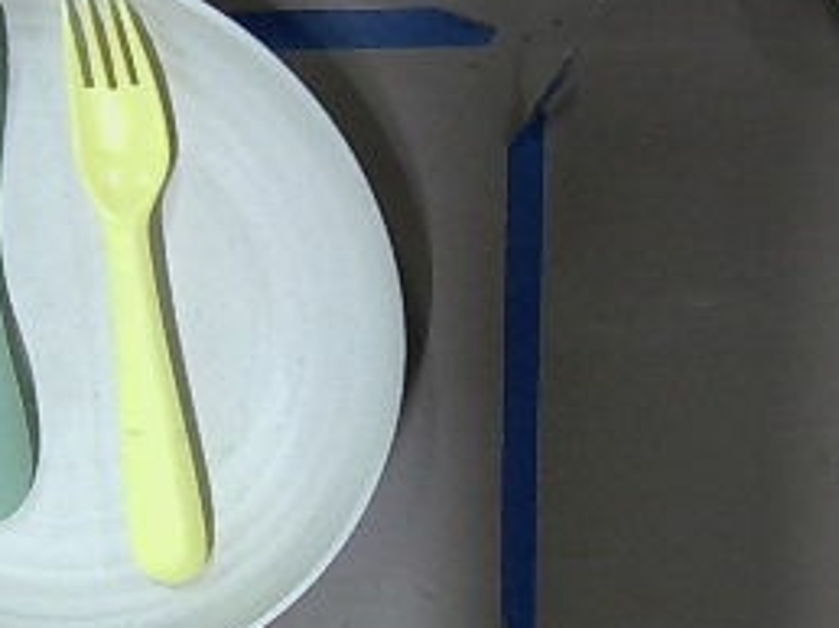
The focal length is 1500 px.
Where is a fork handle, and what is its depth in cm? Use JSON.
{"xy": [157, 450], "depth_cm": 42.1}
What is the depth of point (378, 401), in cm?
42.2
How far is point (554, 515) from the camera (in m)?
0.441
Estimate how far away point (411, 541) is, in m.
0.444
